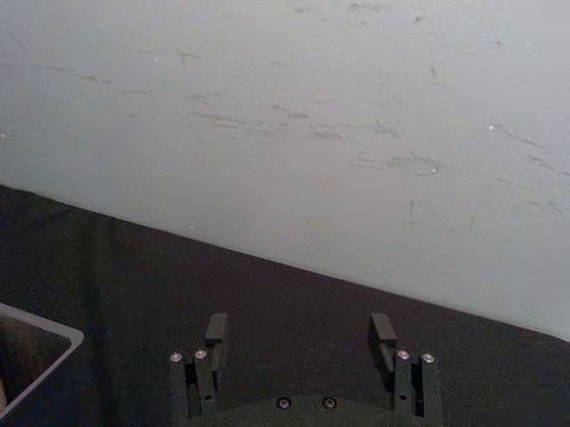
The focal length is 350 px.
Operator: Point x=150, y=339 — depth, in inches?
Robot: 12.3 inches
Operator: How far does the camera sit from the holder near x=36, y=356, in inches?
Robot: 6.3 inches
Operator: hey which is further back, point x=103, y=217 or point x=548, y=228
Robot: Point x=103, y=217
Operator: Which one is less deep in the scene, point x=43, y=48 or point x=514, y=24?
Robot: Point x=514, y=24
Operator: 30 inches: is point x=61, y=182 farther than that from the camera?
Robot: Nope
